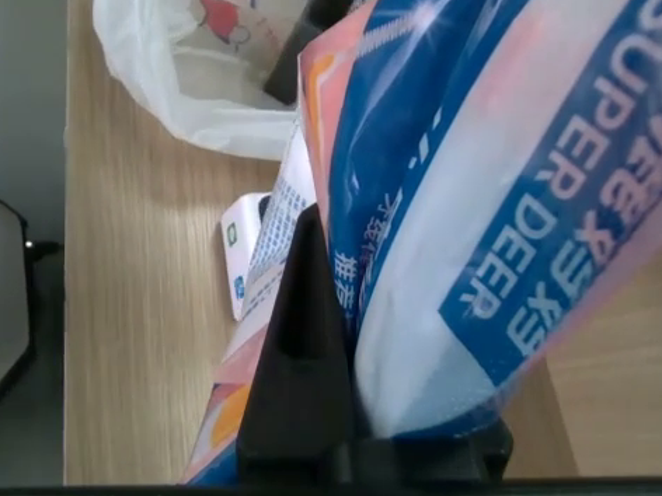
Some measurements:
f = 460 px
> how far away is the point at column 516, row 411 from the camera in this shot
~49.3 cm
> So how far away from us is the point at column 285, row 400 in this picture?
~6.8 cm
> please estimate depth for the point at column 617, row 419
~45.8 cm
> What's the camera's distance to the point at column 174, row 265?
~36.7 cm
